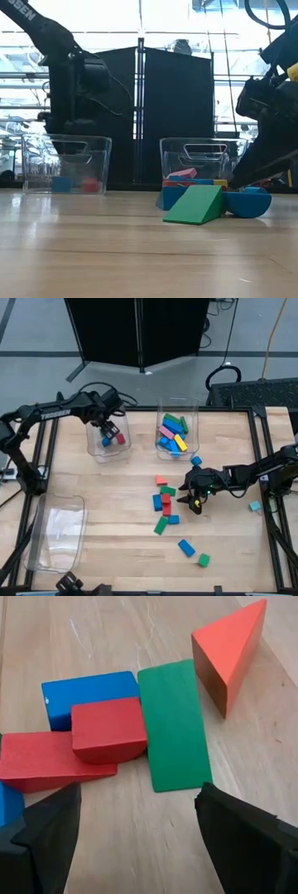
forward gripper travel left to the orange wedge near (230, 650): 4.3 centimetres
the orange wedge near (230, 650) left or right of hand: right
Image up/down needed from the gripper's centerline for the orange wedge near (230, 650): up
